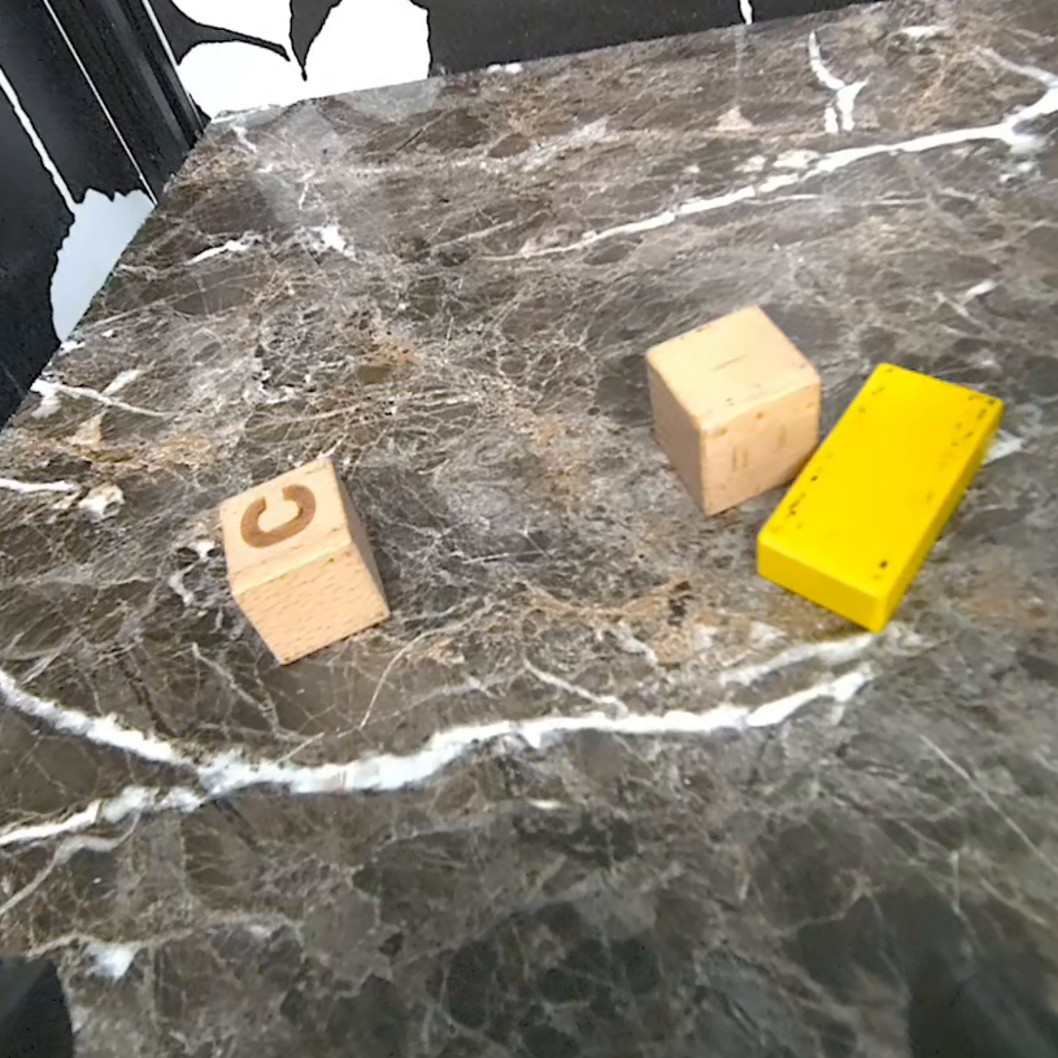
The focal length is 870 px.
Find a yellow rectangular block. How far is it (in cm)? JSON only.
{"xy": [873, 500], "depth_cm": 18.6}
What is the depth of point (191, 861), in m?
0.190
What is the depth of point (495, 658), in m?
0.203
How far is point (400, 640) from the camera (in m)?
0.213
